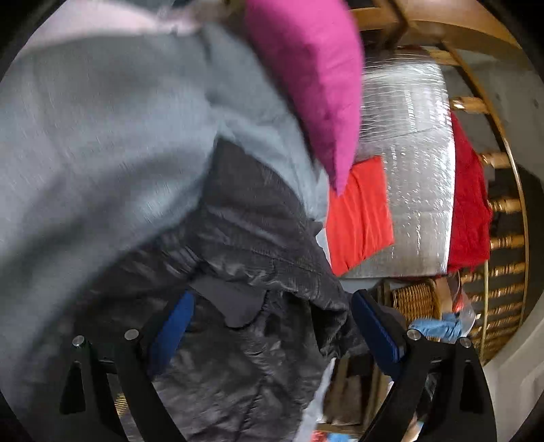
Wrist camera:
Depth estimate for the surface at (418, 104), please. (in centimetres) Its depth is about 51.3 cm.
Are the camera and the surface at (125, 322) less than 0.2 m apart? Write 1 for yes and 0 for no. 1
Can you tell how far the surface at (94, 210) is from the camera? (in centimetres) Around 11.5 cm.
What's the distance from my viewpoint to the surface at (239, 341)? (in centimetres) 19.9 cm, roughly.
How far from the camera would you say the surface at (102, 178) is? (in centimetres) Roughly 11.8 cm.
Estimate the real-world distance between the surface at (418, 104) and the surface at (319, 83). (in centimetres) 60.6 cm or so.
